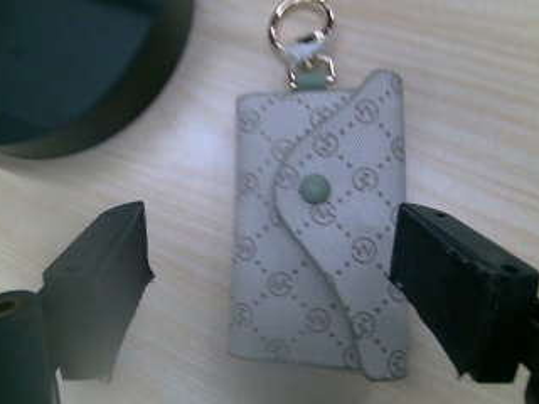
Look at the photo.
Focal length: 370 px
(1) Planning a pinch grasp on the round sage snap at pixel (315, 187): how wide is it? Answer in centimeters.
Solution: 1.0 cm
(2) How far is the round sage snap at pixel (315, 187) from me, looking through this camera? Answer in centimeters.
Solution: 12.5 cm
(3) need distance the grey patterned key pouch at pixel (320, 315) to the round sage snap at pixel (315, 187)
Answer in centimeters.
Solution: 4.5 cm
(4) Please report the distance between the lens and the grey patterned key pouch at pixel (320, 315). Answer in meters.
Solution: 0.128 m
